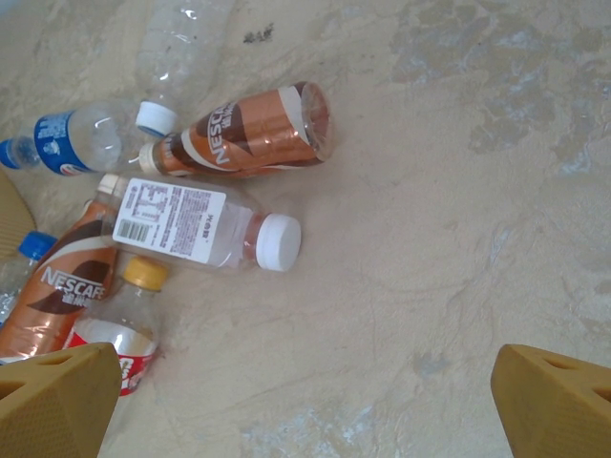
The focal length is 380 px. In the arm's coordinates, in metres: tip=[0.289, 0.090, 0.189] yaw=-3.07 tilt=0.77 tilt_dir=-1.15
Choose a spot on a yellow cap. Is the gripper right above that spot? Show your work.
Yellow cap: pixel (143, 272)
Spot straight below the gripper: (389, 337)
Error right in the image ≈ -0.173 m
Error up in the image ≈ 0.045 m
Image right, in the arm's axes = (cos(yaw), sin(yaw)) = (cos(-3.07), sin(-3.07)) = (-0.997, -0.072)
Image up, in the arm's axes = (-sin(yaw), cos(yaw)) = (0.072, -0.997)
Move = error right × image right + error up × image up = -0.173 × (-0.997, -0.072) + 0.045 × (0.072, -0.997) = (0.176, -0.032) m
Goal = tip + move = (0.289, 0.090) + (0.176, -0.032) = (0.465, 0.058) m
Distance to move = √(0.176² + (-0.032)²) = 0.179 m
Lined up (within 0.02 m)? 0.179 ≥ 0.02, so no
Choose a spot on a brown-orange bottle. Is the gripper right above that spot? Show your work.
Brown-orange bottle: pixel (272, 131)
Spot straight below the gripper: (389, 337)
Error right in the image ≈ -0.062 m
Error up in the image ≈ 0.132 m
Image right, in the arm's axes = (cos(yaw), sin(yaw)) = (cos(-3.07), sin(-3.07)) = (-0.997, -0.072)
Image up, in the arm's axes = (-sin(yaw), cos(yaw)) = (0.072, -0.997)
Move = error right × image right + error up × image up = -0.062 × (-0.997, -0.072) + 0.132 × (0.072, -0.997) = (0.071, -0.127) m
Goal = tip + move = (0.289, 0.090) + (0.071, -0.127) = (0.360, -0.037) m
Distance to move = √(0.071² + (-0.127)²) = 0.145 m
Lined up (within 0.02 m)? 0.145 ≥ 0.02, so no
